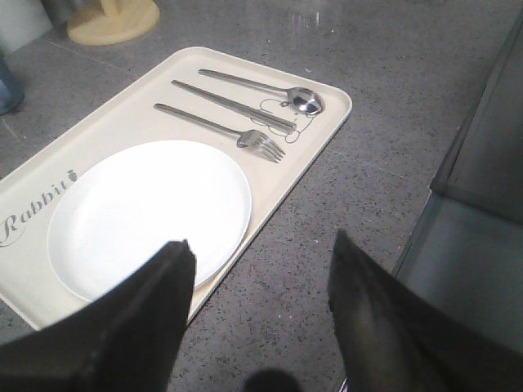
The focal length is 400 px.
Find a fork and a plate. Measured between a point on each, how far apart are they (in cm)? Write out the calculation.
Fork: at (255, 139), depth ≈ 43.6 cm
Plate: at (155, 193), depth ≈ 39.9 cm
Gap across the image ≈ 11.4 cm
Depth gap = 43.6 - 39.9 = 3.7 cm
Total distance = √(gap across the image² + depth gap²) = √(11.4² + 3.7²) = 12.0 cm
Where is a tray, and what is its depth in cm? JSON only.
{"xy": [126, 122], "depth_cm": 48.4}
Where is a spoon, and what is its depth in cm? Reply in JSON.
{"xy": [304, 100], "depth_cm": 47.5}
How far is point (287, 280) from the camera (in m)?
0.332
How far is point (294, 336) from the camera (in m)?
0.302
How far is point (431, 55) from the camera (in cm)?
52.3
